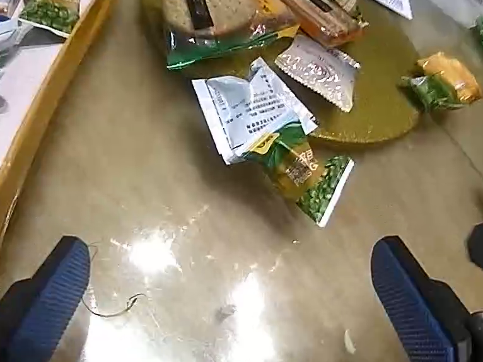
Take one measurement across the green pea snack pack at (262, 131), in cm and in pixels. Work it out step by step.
Physical span ≈ 11.3 cm
Edges: (215, 78), (333, 210)
Span in pixels = √((333 - 215)² + (210 - 78)²) = 177 px
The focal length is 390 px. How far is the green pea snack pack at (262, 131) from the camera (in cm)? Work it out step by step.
Depth = focal length · physical span / span in pixels = 390 · 11.3 / 177 = 24.9 cm
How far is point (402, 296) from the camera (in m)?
0.092
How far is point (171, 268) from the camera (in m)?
0.213
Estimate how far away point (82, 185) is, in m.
0.226
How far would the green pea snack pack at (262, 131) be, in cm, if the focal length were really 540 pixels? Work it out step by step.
Depth = focal length · physical span / span in pixels = 540 · 11.3 / 177 = 34.5 cm
